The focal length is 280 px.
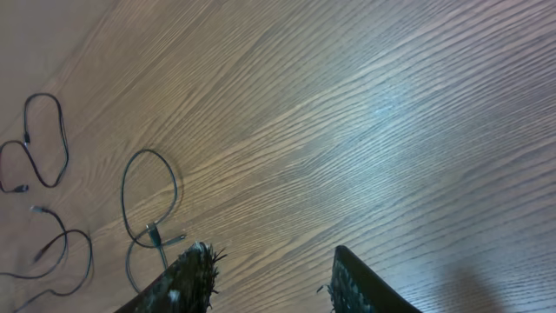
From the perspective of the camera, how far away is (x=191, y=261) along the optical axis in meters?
0.077

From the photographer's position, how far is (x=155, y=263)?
0.531m

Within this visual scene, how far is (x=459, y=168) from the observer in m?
0.312

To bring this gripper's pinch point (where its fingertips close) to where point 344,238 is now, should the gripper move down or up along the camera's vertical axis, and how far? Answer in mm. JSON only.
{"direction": "down", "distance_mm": 76}

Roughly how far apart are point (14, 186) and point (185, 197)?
614 mm

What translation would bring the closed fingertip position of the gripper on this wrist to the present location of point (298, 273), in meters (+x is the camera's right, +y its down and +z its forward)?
(0.033, 0.135, 0.309)

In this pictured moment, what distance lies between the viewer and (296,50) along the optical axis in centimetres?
38.9

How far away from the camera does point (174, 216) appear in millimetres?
503

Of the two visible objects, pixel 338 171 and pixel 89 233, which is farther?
pixel 89 233

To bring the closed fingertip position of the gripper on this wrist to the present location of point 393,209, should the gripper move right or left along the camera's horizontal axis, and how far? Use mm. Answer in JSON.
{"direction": "right", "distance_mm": 144}

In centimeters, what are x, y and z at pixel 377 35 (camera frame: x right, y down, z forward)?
(12.4, -14.6, 34.3)

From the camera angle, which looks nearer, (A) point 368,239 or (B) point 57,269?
(A) point 368,239

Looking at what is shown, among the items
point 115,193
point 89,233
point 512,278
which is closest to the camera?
point 512,278

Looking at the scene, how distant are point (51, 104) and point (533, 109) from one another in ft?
2.889

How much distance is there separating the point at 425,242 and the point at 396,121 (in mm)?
147

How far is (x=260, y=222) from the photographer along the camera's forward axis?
42.7 cm

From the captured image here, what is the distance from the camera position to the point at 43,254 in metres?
0.707

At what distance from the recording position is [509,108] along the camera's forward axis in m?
0.290

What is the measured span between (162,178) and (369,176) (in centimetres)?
36.1

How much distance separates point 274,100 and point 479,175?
0.265 meters

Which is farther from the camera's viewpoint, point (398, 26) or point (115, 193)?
point (115, 193)

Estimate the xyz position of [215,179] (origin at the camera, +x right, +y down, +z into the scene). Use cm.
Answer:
(-9.7, 4.0, 46.0)

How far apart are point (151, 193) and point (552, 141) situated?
57.1 centimetres

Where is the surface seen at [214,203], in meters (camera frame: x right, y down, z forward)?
(-0.101, 0.080, 0.463)

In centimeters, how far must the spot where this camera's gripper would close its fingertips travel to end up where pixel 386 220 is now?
29.2

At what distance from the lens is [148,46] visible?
20.20 inches

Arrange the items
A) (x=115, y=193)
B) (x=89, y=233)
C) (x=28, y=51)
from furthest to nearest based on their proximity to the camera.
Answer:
(x=28, y=51) > (x=89, y=233) > (x=115, y=193)
